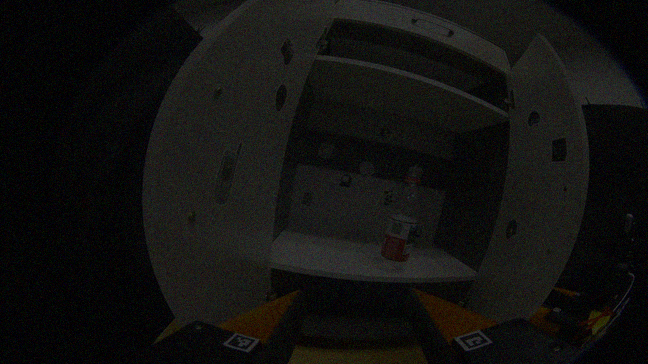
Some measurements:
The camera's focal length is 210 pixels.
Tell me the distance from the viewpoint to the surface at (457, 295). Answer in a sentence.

The range from the camera to the surface at (457, 295) is 35.7 cm.

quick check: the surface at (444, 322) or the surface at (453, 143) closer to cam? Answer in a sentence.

Comparing how far the surface at (444, 322) and the surface at (453, 143) are from the camera, the nearer is the surface at (444, 322).

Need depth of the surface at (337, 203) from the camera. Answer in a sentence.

The distance from the camera to the surface at (337, 203) is 61.3 cm.

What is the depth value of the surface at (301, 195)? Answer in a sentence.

The surface at (301, 195) appears at a camera distance of 61.8 cm.

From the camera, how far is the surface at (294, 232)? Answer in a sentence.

The surface at (294, 232) is at a depth of 54.2 cm.

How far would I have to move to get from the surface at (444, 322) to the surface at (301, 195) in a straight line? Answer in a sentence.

The surface at (301, 195) lies at a distance from the surface at (444, 322) of about 56.3 cm.

